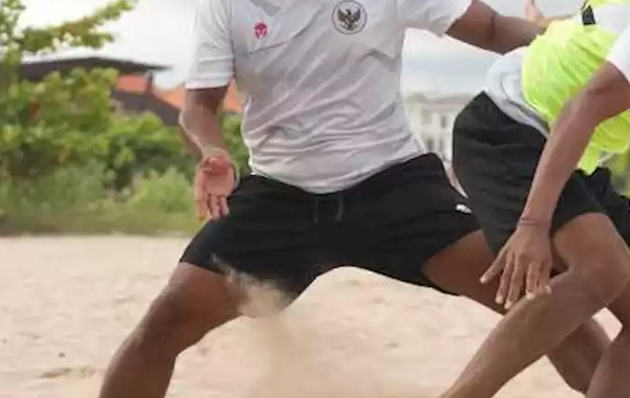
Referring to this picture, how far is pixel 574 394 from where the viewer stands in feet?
20.2

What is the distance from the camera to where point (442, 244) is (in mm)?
3869

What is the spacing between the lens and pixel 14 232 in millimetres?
23325

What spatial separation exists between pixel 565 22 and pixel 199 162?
1025 millimetres

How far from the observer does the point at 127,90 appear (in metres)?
53.9

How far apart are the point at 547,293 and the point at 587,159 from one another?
1.38 ft

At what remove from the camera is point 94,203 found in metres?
24.3

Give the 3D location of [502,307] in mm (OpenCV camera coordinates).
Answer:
(499, 290, 3815)

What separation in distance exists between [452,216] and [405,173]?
0.18 metres

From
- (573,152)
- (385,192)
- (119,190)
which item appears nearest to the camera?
(573,152)

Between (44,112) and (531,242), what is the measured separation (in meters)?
20.5

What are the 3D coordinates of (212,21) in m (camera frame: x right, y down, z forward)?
(-0.27, -0.47, 3.88)

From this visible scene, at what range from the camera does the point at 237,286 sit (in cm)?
392

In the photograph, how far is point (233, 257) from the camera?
390cm

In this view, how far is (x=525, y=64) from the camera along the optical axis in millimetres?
3825

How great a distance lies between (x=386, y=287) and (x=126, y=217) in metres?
14.3

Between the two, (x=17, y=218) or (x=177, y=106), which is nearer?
(x=17, y=218)

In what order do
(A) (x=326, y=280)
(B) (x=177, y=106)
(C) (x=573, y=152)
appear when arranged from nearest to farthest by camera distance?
(C) (x=573, y=152)
(A) (x=326, y=280)
(B) (x=177, y=106)

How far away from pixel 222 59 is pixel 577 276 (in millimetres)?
1123

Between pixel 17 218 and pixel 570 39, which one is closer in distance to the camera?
pixel 570 39

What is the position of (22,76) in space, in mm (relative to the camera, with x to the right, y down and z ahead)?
(-4880, -2055, 24477)

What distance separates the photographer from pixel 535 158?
3.67 m

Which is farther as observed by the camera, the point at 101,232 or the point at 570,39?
the point at 101,232
